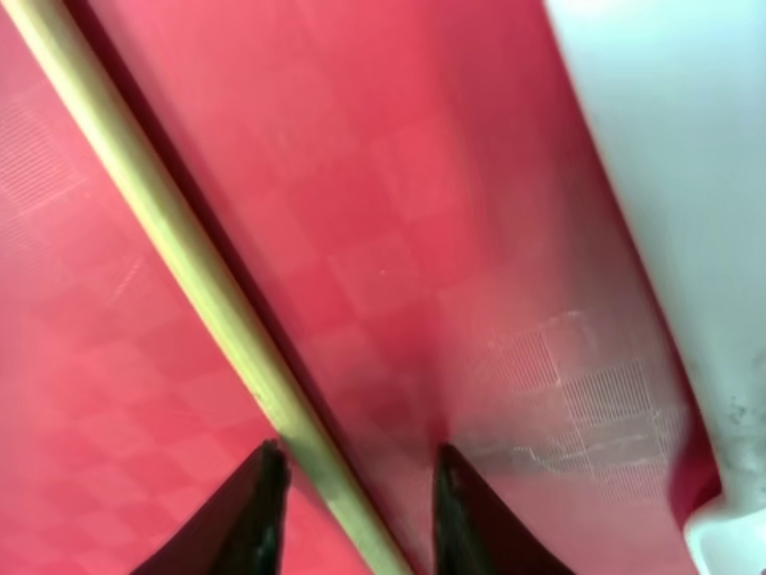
How far is the white fork at pixel [718, 208] from my fingertips? Answer in inches.
2.8 inches
How far is the red tray at pixel [455, 208] from my fingertips? Answer in inches.
2.1 inches
How far is the wooden stick at pixel [193, 273] from my fingertips? Answer in inches.
1.9 inches
